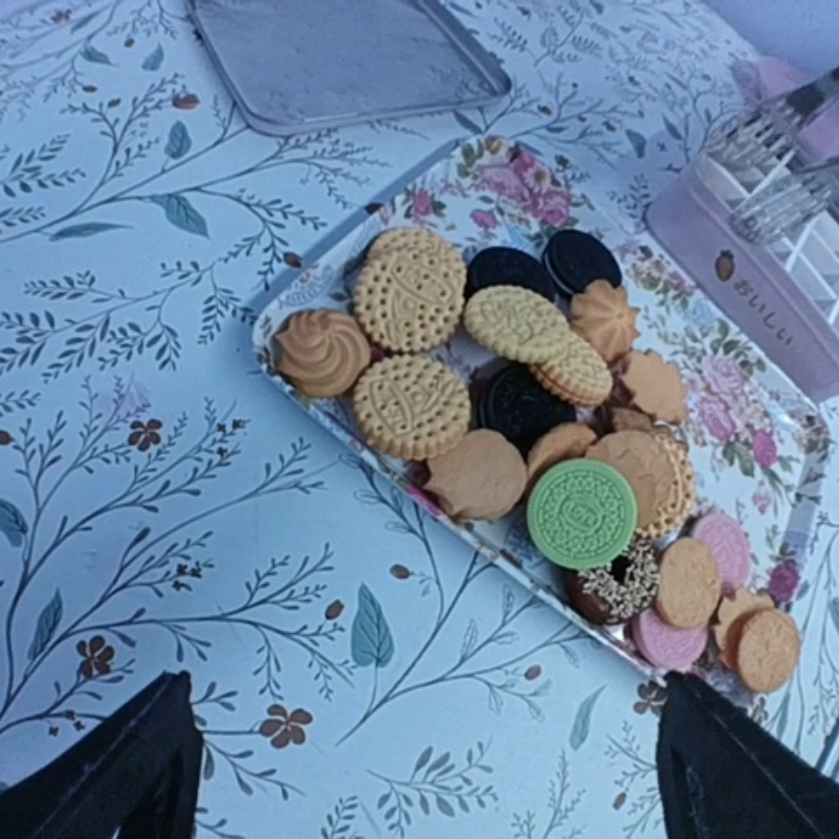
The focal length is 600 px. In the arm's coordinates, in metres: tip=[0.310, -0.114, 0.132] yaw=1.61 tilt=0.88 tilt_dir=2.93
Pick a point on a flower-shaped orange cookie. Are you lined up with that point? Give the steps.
Flower-shaped orange cookie: pixel (603, 318)
Where the gripper would land if lowered straight down: (327, 676)
Error right in the picture ≈ 0.126 m
Error up in the picture ≈ 0.167 m
Picture right, in the arm's axes = (cos(yaw), sin(yaw)) = (cos(1.61), sin(1.61)) = (-0.039, 0.999)
Picture up, in the arm's axes = (-sin(yaw), cos(yaw)) = (-0.999, -0.039)
Move = error right · picture right + error up · picture up = 0.126 · (-0.039, 0.999) + 0.167 · (-0.999, -0.039) = (-0.172, 0.119) m
New position = tip + move = (0.310, -0.114) + (-0.172, 0.119) = (0.138, 0.005) m
Length of the move = √((-0.172)² + 0.119²) = 0.209 m
Lined up (within 0.02 m)? 0.209 ≥ 0.02, so no
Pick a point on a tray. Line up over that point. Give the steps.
Tray: pixel (310, 65)
Where the gripper would land if lowered straight down: (327, 676)
Error right in the picture ≈ -0.039 m
Error up in the picture ≈ 0.341 m
Picture right, in the arm's axes = (cos(yaw), sin(yaw)) = (cos(1.61), sin(1.61)) = (-0.039, 0.999)
Picture up, in the arm's axes = (-sin(yaw), cos(yaw)) = (-0.999, -0.039)
Move = error right · picture right + error up · picture up = -0.039 · (-0.039, 0.999) + 0.341 · (-0.999, -0.039) = (-0.339, -0.052) m
New position = tip + move = (0.310, -0.114) + (-0.339, -0.052) = (-0.029, -0.166) m
Length of the move = √((-0.339)² + (-0.052)²) = 0.343 m
Lined up already (within 0.02 m)? 0.343 ≥ 0.02, so no
